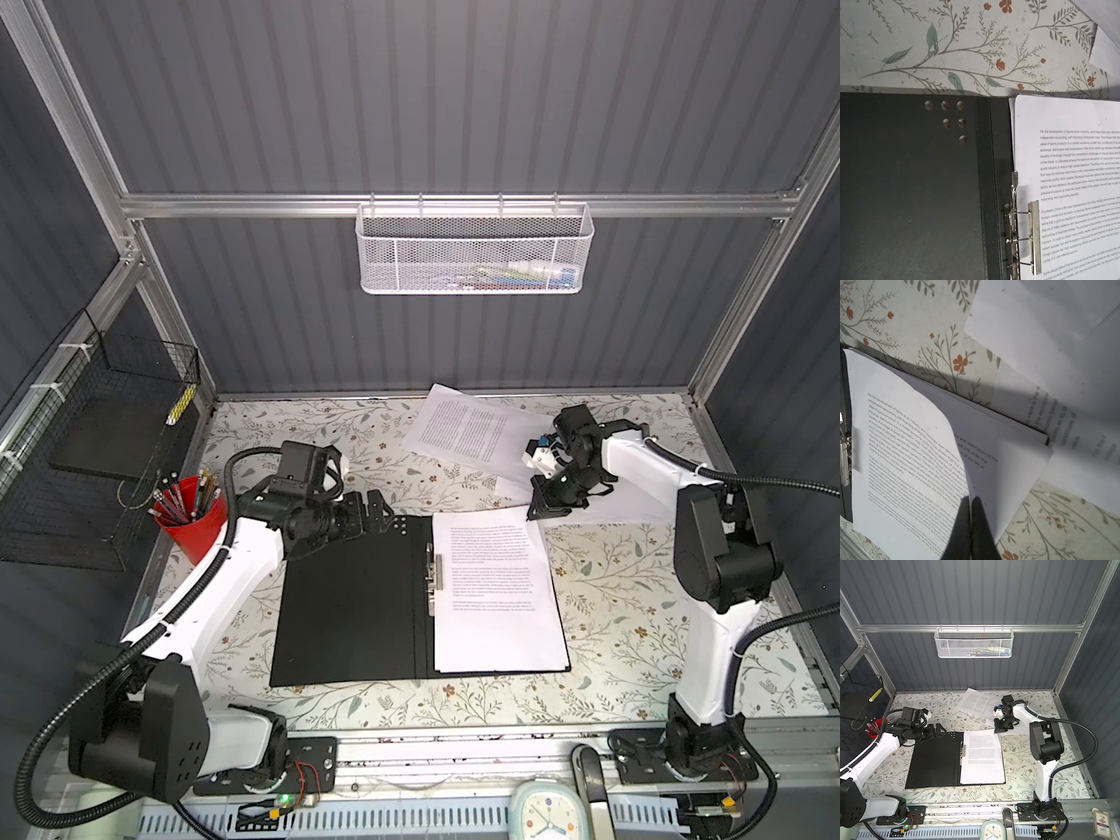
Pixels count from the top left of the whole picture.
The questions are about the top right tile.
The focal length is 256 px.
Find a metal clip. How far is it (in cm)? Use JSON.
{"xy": [1033, 233], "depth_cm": 25.3}
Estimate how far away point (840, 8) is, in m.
0.198
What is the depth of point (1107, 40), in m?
0.342
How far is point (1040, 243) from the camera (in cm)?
28.2
